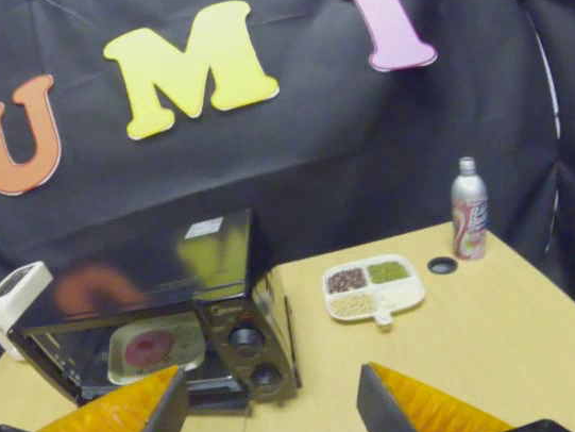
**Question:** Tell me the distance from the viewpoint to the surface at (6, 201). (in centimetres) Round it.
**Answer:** 65

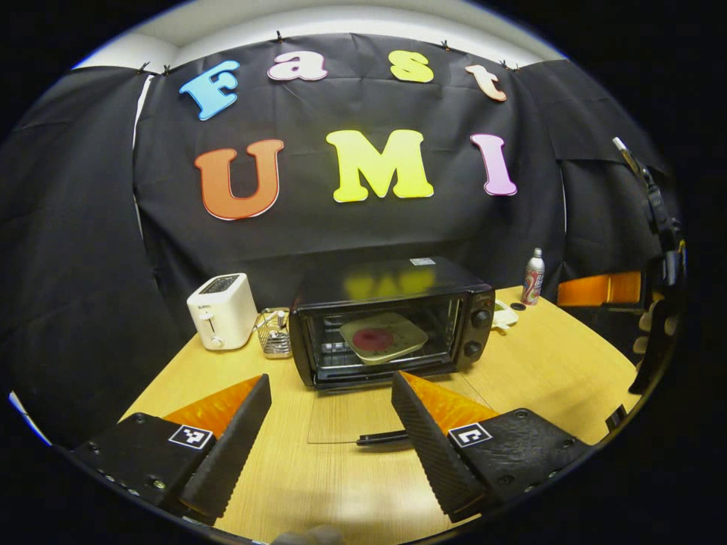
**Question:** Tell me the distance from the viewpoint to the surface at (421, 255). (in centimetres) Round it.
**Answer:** 78

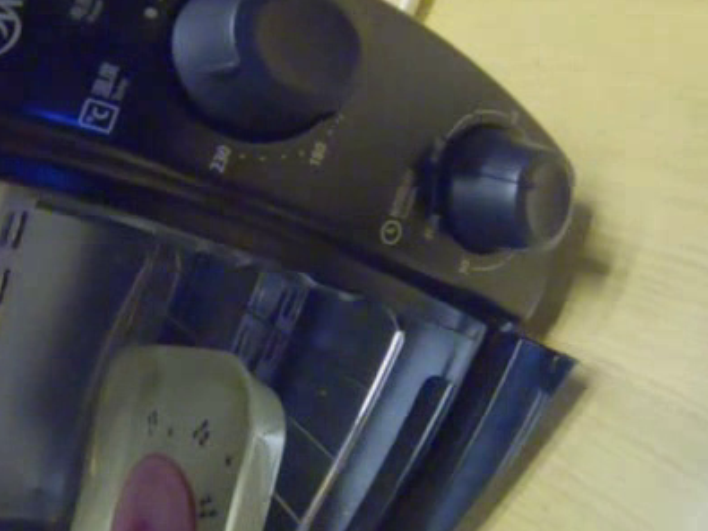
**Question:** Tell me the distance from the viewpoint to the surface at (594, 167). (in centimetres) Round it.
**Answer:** 20

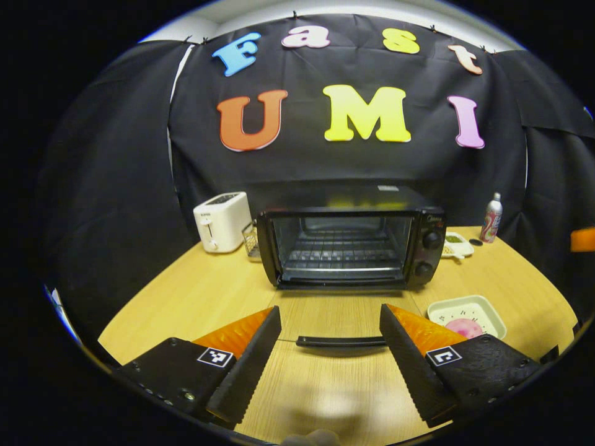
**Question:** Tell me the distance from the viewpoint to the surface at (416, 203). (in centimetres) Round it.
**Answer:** 30

